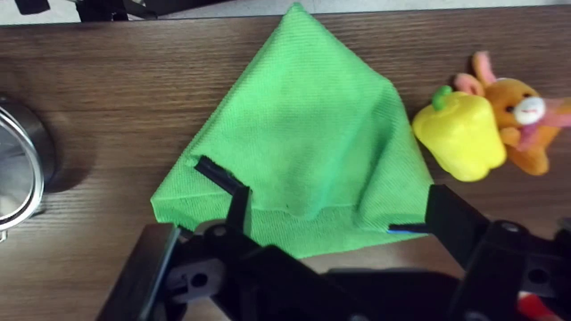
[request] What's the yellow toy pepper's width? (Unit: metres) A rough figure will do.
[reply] Around 0.07 m across.
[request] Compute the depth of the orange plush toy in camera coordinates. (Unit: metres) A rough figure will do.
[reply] Roughly 0.22 m from the viewpoint.
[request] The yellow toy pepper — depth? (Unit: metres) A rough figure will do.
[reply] Roughly 0.22 m from the viewpoint.
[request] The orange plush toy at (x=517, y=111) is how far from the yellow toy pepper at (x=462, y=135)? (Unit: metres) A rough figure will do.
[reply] Around 0.04 m.
